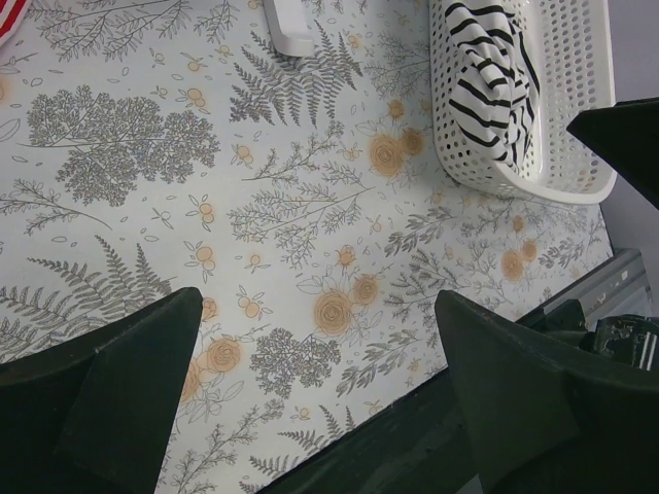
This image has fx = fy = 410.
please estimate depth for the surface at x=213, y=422 315 mm.
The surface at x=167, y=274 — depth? 309 mm.
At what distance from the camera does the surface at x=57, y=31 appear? 289 mm.
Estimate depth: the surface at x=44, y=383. 67 mm.
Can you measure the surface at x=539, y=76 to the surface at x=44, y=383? 652 mm.
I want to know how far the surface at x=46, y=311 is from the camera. 271 mm.
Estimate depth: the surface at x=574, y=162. 516 mm.
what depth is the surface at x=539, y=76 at 552 mm.
